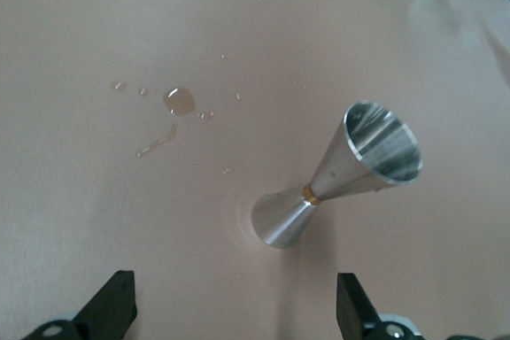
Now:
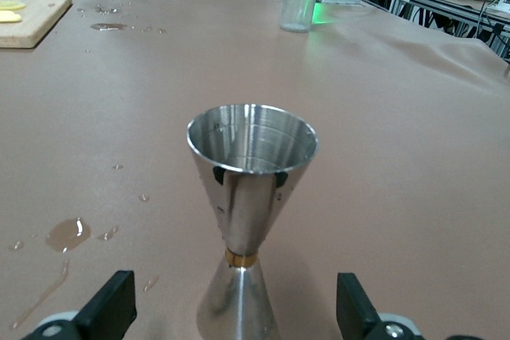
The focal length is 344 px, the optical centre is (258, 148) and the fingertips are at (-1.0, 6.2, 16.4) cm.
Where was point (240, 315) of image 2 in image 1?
[285, 226]
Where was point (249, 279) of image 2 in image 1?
[308, 211]
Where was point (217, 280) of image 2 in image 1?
[288, 199]
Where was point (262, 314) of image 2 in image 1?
[297, 232]
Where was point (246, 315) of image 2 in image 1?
[289, 228]
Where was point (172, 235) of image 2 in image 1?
[250, 139]
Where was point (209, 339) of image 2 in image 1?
[255, 226]
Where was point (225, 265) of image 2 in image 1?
[299, 194]
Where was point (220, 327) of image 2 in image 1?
[267, 224]
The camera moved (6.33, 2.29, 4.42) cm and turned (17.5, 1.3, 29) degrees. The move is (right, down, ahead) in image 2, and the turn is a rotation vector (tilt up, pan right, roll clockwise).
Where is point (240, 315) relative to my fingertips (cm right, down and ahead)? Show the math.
Same point in image 1: (285, 226)
Lens distortion: small
Without the rotation = (285, 226) rotated by (-17.5, -1.3, -29) degrees = (347, 318)
Shift in x = 347 - 240 = 107 px
Pixels from centre = 347 - 258 = 89 px
Depth = (focal length × move right - pixels from centre × move ahead) / shift = (344 × 6.33 - 89 × 4.42) / 107 = (2177.52 - 393.38) / 107 = 1784.14 / 107 = 16.7 cm
Right of the camera = (x - centre x) × depth / focal length = (240 - 258) × 16.7 / 344 = -0.9 cm
Down from the camera = (y - centre y) × depth / focal length = (315 - 148) × 16.7 / 344 = 8.1 cm
From the fingertips = (right, down, depth) - fingertips = (-0.9, 8.1, 16.7) - (-1.0, 6.2, 16.4) = (0.1, 1.9, 0.3) cm
Is that point where the fingertips would close? no
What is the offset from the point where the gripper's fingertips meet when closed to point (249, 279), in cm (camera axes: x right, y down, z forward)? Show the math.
Same point in image 1: (308, 211)
Lens distortion: small
Without the rotation = (308, 211) rotated by (-17.5, -1.3, -29) degrees = (359, 289)
Shift in x = 359 - 249 = 110 px
Pixels from centre = 359 - 258 = 101 px
Depth = (focal length × move right - pixels from centre × move ahead) / shift = (344 × 6.33 - 101 × 4.42) / 110 = (2177.52 - 446.42) / 110 = 1731.1 / 110 = 15.7 cm
Right of the camera = (x - centre x) × depth / focal length = (249 - 258) × 15.7 / 344 = -0.4 cm
Down from the camera = (y - centre y) × depth / focal length = (279 - 148) × 15.7 / 344 = 6.0 cm
From the fingertips = (right, down, depth) - fingertips = (-0.4, 6.0, 15.7) - (-1.0, 6.2, 16.4) = (0.6, -0.2, -0.7) cm
Is that point where the fingertips would close? yes
